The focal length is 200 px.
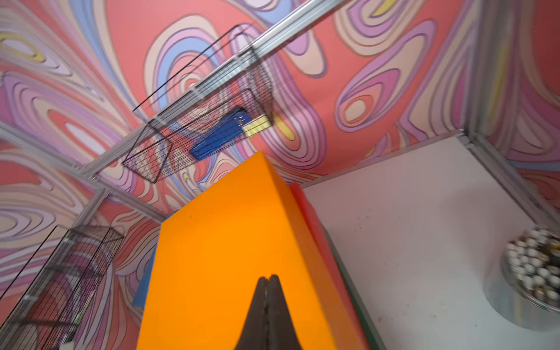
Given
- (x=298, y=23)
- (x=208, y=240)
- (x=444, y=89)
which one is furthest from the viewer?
(x=444, y=89)

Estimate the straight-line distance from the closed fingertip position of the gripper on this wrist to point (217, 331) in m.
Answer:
0.17

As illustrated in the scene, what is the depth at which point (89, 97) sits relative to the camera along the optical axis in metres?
0.56

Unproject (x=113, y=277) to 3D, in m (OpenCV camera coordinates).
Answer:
(-0.610, 0.367, 0.751)

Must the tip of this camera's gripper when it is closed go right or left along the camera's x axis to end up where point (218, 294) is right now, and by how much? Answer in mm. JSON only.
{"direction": "left", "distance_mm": 66}

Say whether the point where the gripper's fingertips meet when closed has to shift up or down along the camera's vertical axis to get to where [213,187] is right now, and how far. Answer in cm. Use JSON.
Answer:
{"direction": "up", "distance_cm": 2.7}

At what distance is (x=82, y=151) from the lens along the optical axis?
709mm

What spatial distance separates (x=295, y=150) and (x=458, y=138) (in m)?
0.46

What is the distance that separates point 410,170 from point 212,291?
0.58 metres

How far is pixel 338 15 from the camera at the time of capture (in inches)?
15.81

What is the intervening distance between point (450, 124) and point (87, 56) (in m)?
0.98

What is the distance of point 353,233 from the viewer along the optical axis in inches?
21.41

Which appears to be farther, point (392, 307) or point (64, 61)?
point (64, 61)

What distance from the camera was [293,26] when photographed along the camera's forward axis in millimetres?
408

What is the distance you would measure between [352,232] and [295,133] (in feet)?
1.03

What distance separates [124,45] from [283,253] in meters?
0.57

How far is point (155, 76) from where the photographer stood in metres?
0.51

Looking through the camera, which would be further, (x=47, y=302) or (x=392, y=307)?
(x=47, y=302)

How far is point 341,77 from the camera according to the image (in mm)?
485

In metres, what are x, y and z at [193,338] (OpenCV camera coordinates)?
(-0.089, 0.173, 0.222)

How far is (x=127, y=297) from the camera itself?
76.8cm

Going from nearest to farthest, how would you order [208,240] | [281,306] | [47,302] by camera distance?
[281,306]
[208,240]
[47,302]

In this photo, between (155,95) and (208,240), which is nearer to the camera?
(208,240)

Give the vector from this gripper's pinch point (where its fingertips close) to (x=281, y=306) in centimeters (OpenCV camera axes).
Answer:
(0.3, -0.5, -2.2)

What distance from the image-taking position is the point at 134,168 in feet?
2.44

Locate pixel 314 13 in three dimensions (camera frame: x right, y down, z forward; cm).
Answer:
(8.6, -30.0, 39.2)

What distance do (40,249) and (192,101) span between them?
2.155ft
